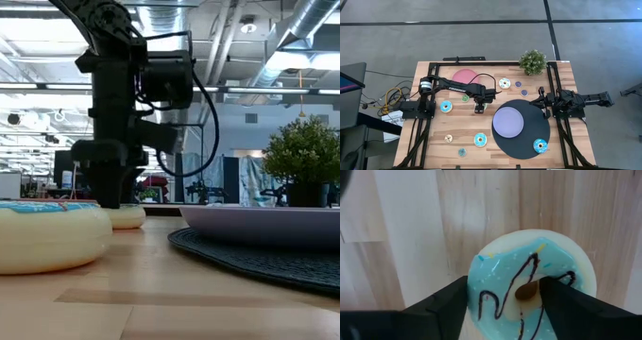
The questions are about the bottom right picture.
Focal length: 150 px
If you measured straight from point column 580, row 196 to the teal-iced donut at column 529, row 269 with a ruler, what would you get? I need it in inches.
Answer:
roughly 2.1in
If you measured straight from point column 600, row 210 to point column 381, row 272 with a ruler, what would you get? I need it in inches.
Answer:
Close to 6.2in.
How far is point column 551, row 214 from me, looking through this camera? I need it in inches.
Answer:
Somewhere near 3.7in.
